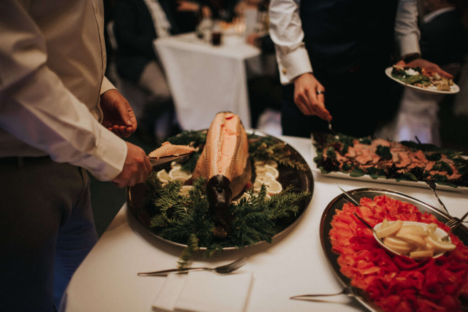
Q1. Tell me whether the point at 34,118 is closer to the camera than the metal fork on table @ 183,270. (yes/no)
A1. yes

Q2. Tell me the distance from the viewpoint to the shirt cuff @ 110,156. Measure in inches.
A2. 23.3in

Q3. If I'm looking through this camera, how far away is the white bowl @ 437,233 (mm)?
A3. 645mm

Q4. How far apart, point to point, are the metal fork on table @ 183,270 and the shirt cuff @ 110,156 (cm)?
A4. 25.6cm

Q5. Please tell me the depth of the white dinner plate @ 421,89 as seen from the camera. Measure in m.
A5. 0.836m

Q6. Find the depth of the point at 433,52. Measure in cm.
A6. 91.4cm

